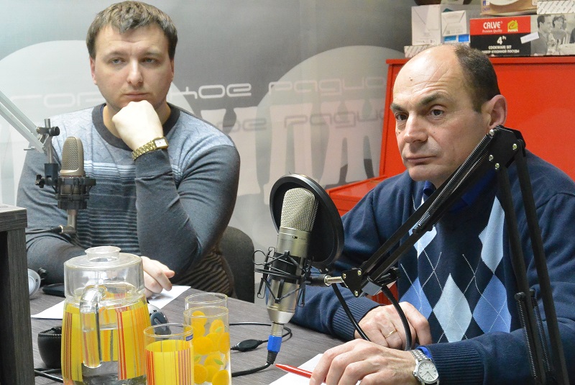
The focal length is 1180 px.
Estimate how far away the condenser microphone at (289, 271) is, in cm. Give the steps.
Edges: (299, 174), (270, 361)
Physical span across the view ≈ 29.1 cm
Span in pixels = √((299 − 270)² + (361 − 174)²) = 189 px
Distance from the camera = focal length × physical span / span in pixels = 1180 × 29.1 / 189 = 181.7 cm
